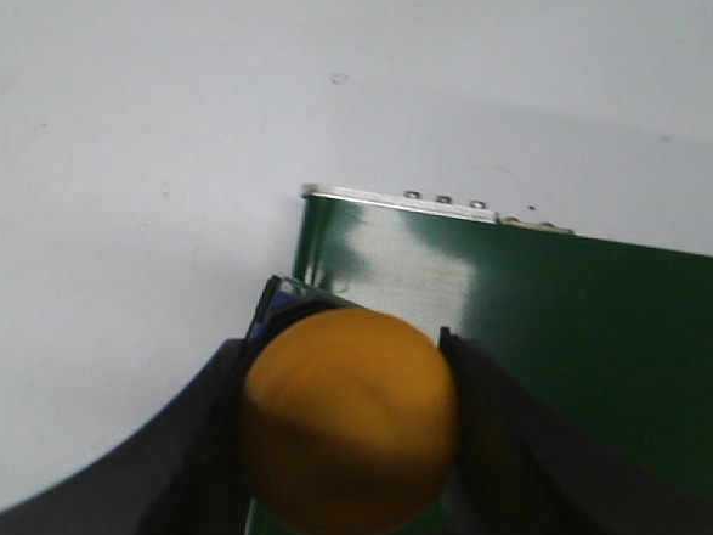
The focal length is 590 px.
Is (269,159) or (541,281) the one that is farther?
(269,159)

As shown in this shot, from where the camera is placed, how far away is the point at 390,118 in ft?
1.04

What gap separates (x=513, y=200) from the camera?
321mm

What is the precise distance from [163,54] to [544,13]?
0.21m

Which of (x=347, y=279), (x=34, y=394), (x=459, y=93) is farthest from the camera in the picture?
(x=459, y=93)

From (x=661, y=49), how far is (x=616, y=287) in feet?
0.54

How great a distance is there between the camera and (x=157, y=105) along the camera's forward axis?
30.5cm

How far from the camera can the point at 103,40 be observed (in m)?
0.30

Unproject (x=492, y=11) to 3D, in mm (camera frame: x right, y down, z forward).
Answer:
(75, -141, 326)

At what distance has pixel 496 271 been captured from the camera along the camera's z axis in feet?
0.81

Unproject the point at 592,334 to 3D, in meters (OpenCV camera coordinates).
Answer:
(0.097, 0.028, 0.251)

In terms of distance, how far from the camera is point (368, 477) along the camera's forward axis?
10.1 centimetres

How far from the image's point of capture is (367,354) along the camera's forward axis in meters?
0.11

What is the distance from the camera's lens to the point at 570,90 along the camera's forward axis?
0.33m

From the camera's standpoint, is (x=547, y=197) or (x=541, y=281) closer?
(x=541, y=281)

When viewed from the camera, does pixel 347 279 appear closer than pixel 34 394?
Yes

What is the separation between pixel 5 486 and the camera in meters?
0.29

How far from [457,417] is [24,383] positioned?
0.26 metres

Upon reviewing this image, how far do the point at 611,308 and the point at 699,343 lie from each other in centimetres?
4.0

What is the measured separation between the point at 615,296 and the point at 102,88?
10.44 inches

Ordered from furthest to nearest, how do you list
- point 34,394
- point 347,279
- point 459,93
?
point 459,93 → point 34,394 → point 347,279

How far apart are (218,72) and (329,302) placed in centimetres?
20.4

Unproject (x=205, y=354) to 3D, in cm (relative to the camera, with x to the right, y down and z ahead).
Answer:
(-7.6, 4.4, 30.2)
